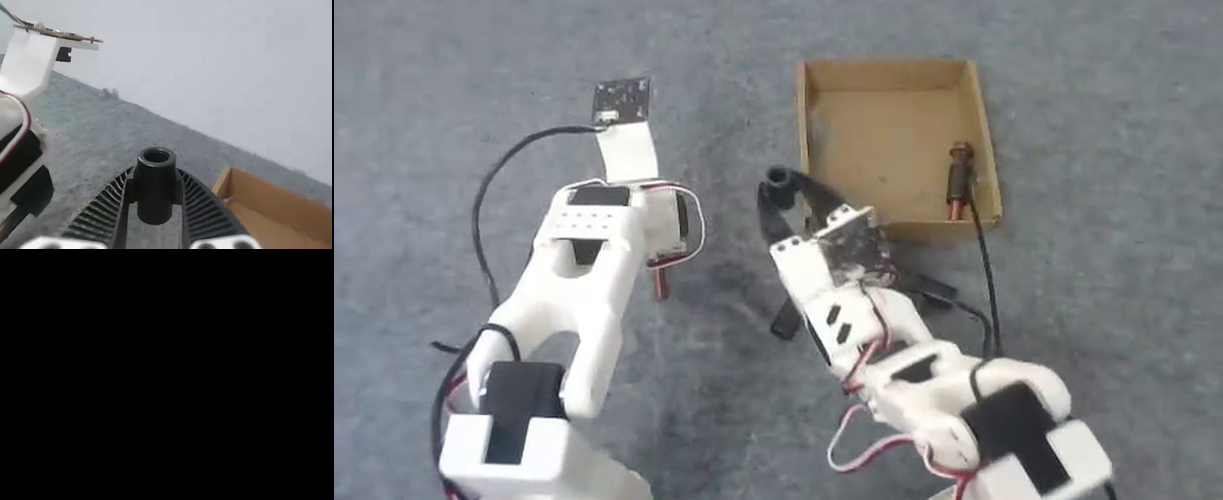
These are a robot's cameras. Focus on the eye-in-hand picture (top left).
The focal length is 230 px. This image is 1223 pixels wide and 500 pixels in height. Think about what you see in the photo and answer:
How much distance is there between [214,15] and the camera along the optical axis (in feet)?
1.260

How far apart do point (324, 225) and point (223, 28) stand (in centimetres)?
30.9

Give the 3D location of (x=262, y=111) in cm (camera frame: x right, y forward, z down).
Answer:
(17.0, 40.7, -1.9)

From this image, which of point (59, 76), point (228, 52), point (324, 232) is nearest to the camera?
point (324, 232)

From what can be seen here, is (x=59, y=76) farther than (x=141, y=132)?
Yes

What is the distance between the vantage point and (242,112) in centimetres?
42.3

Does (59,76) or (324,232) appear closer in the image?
(324,232)

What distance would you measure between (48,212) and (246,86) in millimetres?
344

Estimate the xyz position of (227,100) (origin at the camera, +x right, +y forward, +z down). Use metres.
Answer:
(0.115, 0.427, -0.041)

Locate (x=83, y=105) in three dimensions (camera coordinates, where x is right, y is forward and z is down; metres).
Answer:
(-0.164, 0.481, -0.035)

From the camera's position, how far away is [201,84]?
438 mm

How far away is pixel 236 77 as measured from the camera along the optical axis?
40.6cm

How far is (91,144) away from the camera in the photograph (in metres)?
0.367

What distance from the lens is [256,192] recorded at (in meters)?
0.290

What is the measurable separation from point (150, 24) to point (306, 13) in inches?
9.84

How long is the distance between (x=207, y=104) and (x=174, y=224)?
24.0cm

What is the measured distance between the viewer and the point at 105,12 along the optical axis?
0.462 meters

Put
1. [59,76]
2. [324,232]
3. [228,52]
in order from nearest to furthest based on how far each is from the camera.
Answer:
[324,232] < [228,52] < [59,76]

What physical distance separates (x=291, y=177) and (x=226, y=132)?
132mm

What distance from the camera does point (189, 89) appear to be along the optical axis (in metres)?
0.451

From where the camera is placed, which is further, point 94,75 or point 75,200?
point 94,75

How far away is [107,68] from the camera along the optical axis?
0.512 metres

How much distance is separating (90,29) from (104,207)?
480 mm
